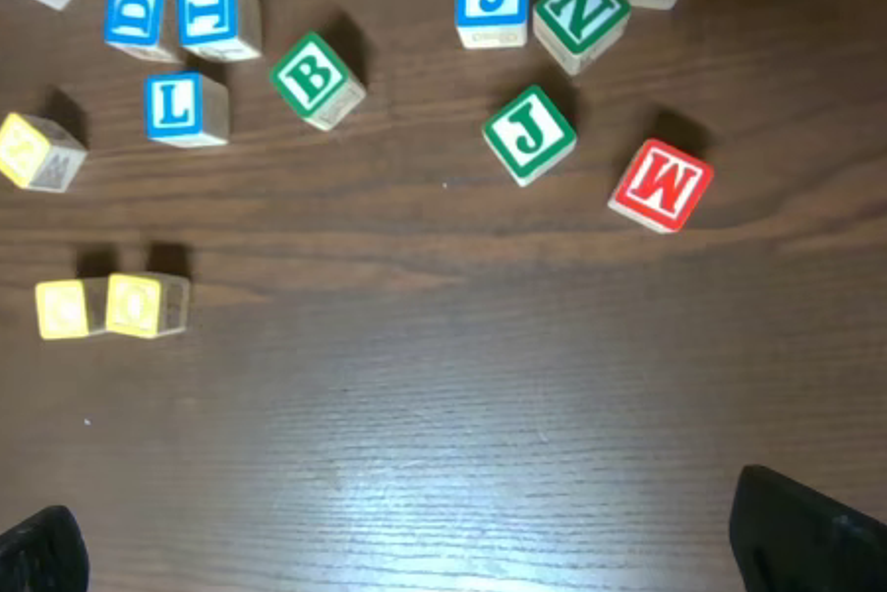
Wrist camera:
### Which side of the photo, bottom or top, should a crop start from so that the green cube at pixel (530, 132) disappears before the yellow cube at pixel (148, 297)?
Top

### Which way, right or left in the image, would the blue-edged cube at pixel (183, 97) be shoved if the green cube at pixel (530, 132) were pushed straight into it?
Left

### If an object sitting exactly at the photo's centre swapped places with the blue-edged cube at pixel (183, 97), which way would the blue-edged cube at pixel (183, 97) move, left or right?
Right

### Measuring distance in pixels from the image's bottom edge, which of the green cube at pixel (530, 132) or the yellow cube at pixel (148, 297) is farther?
The green cube

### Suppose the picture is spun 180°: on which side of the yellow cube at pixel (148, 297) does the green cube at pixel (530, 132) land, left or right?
Left

